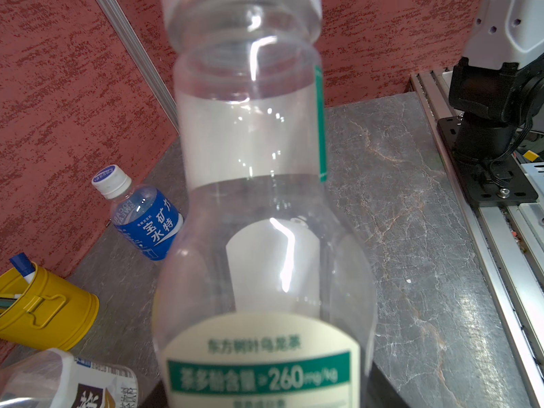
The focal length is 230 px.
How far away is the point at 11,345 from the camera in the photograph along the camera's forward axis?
0.418m

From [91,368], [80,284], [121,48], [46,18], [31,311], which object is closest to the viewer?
[91,368]

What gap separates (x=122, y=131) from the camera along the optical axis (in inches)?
25.42

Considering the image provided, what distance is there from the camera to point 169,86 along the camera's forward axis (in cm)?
75.1

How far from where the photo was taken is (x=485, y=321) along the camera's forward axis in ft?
0.780

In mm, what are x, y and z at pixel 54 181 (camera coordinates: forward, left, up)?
(497, 470, 47)

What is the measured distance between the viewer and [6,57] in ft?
1.420

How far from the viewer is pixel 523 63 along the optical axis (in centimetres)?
22.5

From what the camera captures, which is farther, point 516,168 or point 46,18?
point 46,18

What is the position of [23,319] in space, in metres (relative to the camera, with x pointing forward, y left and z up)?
(0.310, 0.334, -0.145)

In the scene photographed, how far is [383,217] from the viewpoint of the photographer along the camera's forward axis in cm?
35.1

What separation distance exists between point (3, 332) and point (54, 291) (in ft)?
0.202

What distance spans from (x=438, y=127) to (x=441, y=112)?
5.8 cm

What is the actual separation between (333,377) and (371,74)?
0.707 m

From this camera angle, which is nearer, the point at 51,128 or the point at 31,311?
the point at 31,311

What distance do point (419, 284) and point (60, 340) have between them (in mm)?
518

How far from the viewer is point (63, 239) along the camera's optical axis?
1.659 ft

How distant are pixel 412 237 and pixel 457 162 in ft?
0.487

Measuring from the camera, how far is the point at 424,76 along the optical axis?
1.853 feet

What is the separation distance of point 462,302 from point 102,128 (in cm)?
78.7

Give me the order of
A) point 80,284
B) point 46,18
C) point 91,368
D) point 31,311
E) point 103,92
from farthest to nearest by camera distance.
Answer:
1. point 103,92
2. point 46,18
3. point 80,284
4. point 31,311
5. point 91,368

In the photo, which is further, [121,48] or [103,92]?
[121,48]

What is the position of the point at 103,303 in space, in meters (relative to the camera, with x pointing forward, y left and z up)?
(0.407, 0.298, -0.165)
